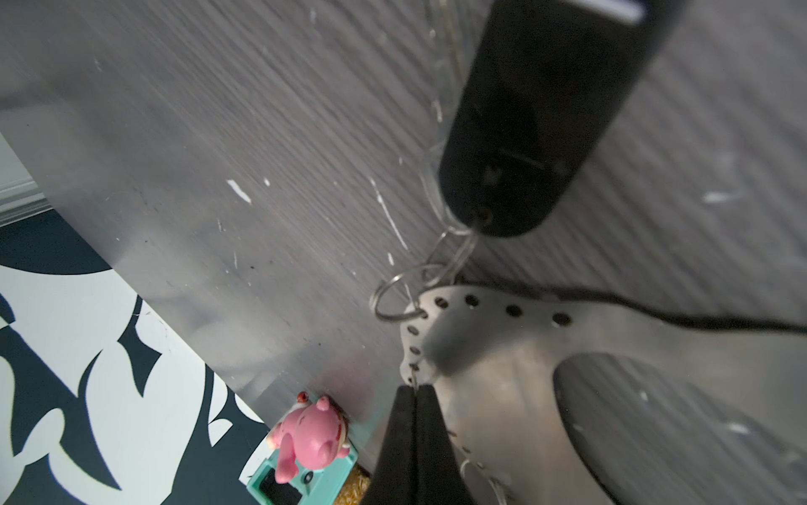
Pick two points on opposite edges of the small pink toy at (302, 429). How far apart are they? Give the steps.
True span: about 4.4 cm
Edges: (294, 406), (318, 469)
Span in the image = sqrt((318 - 294)^2 + (469 - 406)^2) = 67 px
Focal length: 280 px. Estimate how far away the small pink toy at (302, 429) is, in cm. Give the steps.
Distance from the camera = focal length * true span / span in the image = 280 * 4.4 / 67 = 18.4 cm
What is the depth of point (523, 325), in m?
0.069
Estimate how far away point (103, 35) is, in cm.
10.4
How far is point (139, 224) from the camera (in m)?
0.220
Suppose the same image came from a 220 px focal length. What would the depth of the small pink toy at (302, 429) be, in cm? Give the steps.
Distance from the camera = focal length * true span / span in the image = 220 * 4.4 / 67 = 14.4 cm
